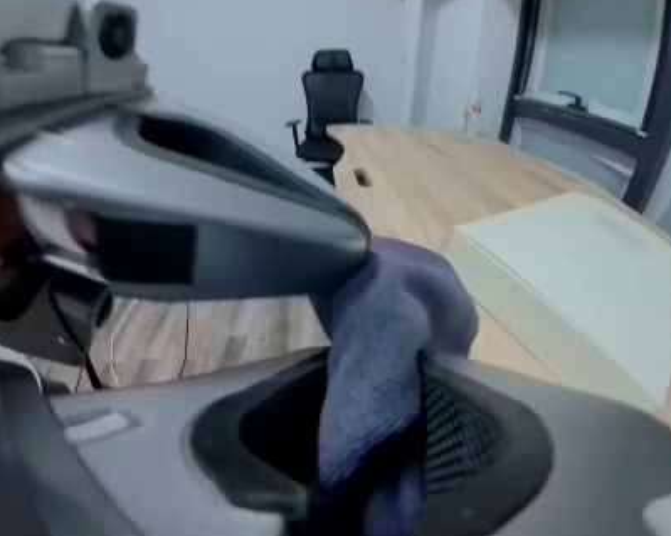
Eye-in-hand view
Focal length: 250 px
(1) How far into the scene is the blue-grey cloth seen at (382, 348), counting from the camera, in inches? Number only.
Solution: 3
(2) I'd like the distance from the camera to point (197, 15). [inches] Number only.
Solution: 56
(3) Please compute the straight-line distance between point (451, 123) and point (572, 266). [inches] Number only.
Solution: 64
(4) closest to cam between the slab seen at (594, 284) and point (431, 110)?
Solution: slab seen at (594, 284)
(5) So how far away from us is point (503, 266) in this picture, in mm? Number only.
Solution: 209
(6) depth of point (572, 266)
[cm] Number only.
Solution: 19
